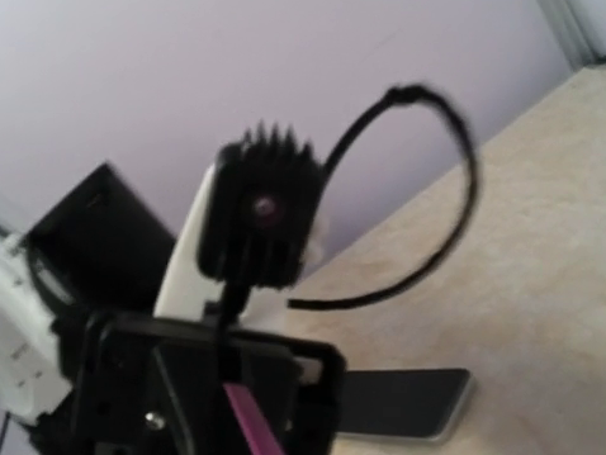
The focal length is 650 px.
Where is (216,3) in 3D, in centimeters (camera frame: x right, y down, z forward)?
(-10.2, -26.7, 74.2)

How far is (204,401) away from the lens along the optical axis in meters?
0.20

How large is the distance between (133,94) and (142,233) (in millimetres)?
488

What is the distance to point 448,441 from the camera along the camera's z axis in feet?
1.49

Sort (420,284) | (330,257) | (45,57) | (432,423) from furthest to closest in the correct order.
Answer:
(330,257)
(45,57)
(420,284)
(432,423)

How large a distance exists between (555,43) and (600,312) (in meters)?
0.54

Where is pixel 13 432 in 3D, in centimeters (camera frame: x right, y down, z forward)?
(-39.6, 28.2, 81.3)

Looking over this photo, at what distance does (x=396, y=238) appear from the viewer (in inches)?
29.90

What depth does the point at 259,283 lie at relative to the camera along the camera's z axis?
0.726ft

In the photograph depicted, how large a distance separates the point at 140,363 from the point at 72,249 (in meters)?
0.09

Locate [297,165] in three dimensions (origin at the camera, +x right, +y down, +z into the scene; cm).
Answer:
(-0.2, -2.0, 20.6)

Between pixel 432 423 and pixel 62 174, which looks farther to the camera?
pixel 62 174

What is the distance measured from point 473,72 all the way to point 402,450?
55.7 cm

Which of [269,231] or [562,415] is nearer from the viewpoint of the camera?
[269,231]

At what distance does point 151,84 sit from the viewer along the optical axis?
2.450 feet

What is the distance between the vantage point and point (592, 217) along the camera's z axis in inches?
22.19

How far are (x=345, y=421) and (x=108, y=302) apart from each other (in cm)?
29.5

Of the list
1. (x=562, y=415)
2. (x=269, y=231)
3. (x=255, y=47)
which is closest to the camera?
(x=269, y=231)

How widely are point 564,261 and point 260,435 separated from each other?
0.44 m

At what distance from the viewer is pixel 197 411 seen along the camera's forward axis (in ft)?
0.64

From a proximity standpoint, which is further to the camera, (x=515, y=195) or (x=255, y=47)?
(x=255, y=47)

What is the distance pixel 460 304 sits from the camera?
582 millimetres

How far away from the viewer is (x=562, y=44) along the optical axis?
0.87m
